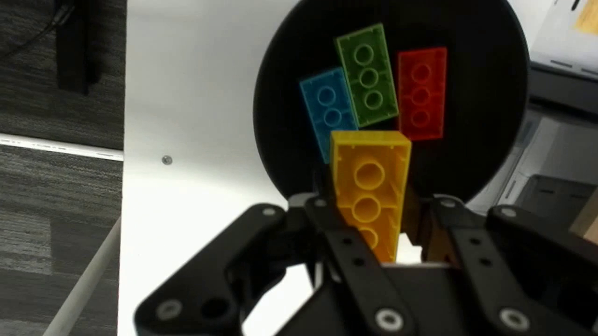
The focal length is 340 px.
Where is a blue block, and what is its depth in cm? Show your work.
Position in the image: (327, 101)
Edge pixels: (310, 122), (351, 109)
Size in the image = √((351 − 310)² + (122 − 109)²) = 43 px
Real size ≈ 2.9 cm
Depth = focal length × real size / size in the image = 340 × 2.9 / 43 = 22.9 cm
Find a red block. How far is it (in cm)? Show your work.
Position in the image: (422, 93)
Edge pixels: (421, 48), (421, 140)
Size in the image = 140 − 48 = 92 px
Real size ≈ 6.1 cm
Depth = focal length × real size / size in the image = 340 × 6.1 / 92 = 22.5 cm
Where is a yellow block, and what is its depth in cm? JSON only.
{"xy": [368, 160], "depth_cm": 14.9}
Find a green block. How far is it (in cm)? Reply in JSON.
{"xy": [368, 74], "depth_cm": 22.9}
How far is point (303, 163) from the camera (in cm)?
25.4
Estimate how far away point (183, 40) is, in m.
0.244
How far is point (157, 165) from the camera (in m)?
0.277
